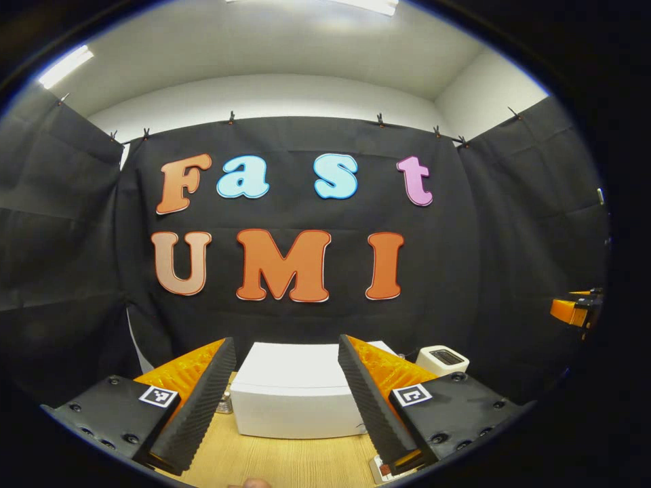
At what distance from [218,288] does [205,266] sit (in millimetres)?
111

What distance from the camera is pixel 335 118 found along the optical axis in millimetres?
927

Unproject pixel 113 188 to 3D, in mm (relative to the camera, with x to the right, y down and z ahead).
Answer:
(-1075, -351, 688)

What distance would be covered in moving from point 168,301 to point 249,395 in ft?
2.215

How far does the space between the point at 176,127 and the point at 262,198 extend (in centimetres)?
76.3

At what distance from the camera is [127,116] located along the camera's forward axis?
2.430 ft

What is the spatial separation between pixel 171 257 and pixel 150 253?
0.151m

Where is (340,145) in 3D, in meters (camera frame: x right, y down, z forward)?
(0.087, -0.511, 0.908)

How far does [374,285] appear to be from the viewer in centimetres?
84.5

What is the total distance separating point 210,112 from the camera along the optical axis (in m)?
0.863

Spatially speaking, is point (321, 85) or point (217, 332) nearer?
point (217, 332)

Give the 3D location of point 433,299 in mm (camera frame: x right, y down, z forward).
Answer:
(510, 277, 886)

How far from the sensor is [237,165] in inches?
32.67

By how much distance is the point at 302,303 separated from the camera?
2.604ft

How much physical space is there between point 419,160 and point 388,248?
0.555 meters

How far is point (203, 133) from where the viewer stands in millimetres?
838

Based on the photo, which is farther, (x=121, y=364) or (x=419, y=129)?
(x=419, y=129)

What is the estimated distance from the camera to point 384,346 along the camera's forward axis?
0.590 m

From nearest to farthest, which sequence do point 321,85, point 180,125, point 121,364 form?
1. point 121,364
2. point 180,125
3. point 321,85

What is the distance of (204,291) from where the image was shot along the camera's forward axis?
0.740 metres

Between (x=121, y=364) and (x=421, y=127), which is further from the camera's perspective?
(x=421, y=127)

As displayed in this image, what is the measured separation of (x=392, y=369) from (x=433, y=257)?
0.931 m

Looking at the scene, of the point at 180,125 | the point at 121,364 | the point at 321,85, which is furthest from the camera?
the point at 321,85
